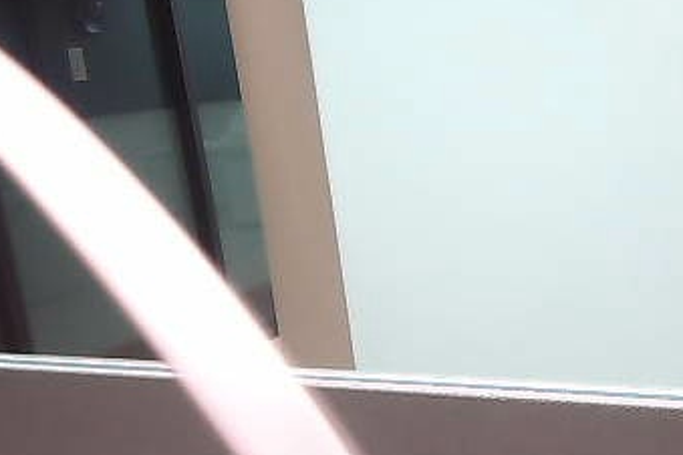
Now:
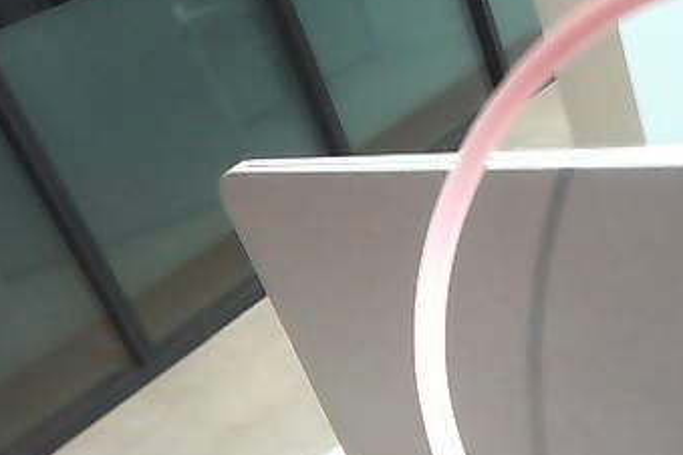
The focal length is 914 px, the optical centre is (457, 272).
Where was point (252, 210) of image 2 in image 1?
out of view
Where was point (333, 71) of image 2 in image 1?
[39, 296]
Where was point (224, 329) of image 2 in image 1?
out of view
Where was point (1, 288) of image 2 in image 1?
out of view
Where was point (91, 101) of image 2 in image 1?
out of view
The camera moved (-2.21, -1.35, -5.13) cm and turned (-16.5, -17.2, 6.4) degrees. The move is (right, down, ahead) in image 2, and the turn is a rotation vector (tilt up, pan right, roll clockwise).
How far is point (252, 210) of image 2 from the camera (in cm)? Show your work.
Match in image 1: out of view, so can't triangulate
Estimated depth: about 68.2 cm
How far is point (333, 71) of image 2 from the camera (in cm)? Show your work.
Match in image 1: (39, 296)
Lens distortion: small
With the camera's turn undone = (39, 296) rotated by (16.5, 17.2, -6.4) degrees = (324, 65)
Shift in x = 324 - 333 = -9 px, too small to triangulate
Estimated depth: about 353.0 cm
